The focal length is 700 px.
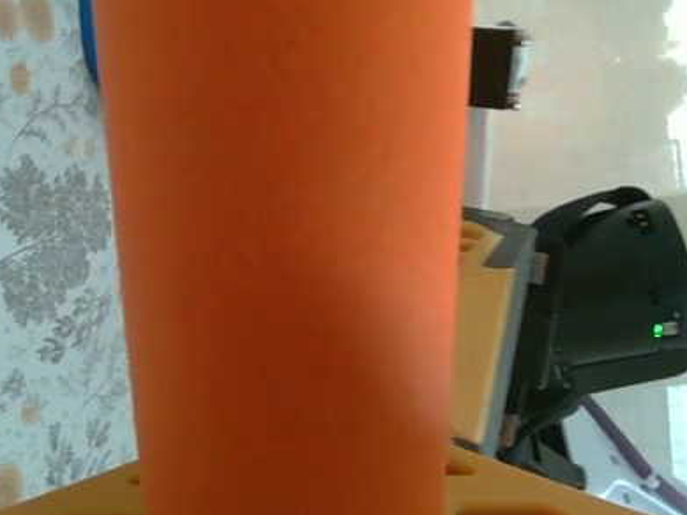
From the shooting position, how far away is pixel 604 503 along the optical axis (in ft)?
0.245

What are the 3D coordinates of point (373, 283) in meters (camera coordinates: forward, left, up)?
(0.047, -0.002, -0.002)

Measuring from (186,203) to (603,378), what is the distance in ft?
0.855

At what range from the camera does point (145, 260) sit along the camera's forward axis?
0.048 m

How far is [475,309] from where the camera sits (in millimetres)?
138

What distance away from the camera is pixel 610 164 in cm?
82.4

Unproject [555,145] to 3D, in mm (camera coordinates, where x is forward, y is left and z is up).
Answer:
(818, -244, 131)

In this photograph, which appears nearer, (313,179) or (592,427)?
(313,179)

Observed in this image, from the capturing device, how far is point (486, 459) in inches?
3.31

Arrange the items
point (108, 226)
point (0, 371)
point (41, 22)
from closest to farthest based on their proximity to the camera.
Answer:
point (0, 371), point (41, 22), point (108, 226)

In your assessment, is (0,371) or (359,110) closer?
(359,110)

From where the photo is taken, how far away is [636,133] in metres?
0.816

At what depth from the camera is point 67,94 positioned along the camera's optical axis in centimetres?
47.1

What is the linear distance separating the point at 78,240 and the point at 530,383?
0.368 m

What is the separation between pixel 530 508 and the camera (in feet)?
0.244

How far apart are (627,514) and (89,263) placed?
1.545ft

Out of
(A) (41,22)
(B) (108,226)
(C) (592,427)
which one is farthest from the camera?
(B) (108,226)

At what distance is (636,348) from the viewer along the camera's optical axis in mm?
258

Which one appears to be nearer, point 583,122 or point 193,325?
point 193,325

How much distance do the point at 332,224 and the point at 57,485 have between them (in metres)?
0.456

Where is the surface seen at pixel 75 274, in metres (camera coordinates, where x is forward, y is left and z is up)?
(0.471, 0.187, -0.012)

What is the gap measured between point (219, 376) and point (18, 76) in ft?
1.414

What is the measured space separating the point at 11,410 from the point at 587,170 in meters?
0.670
